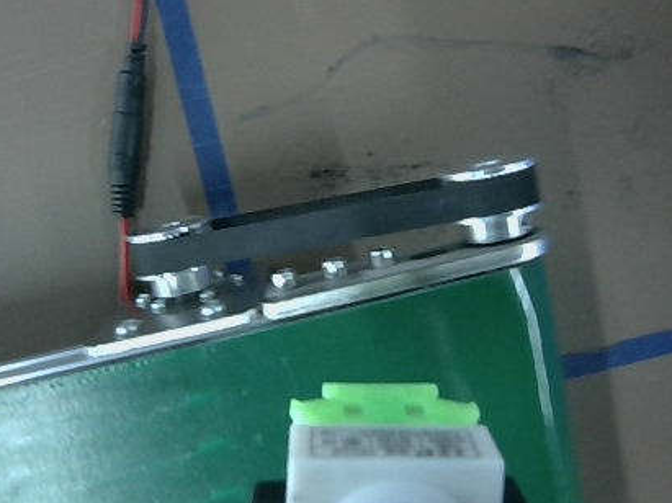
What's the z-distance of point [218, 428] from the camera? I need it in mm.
That's 215 mm.
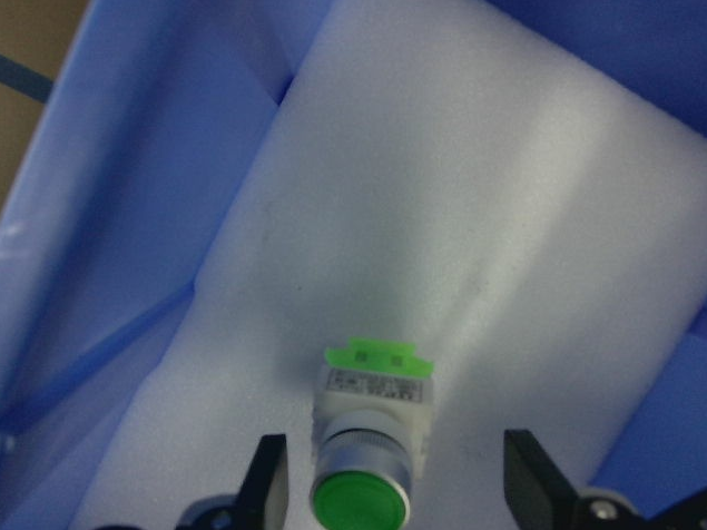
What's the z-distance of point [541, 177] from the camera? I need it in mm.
That's 214 mm.
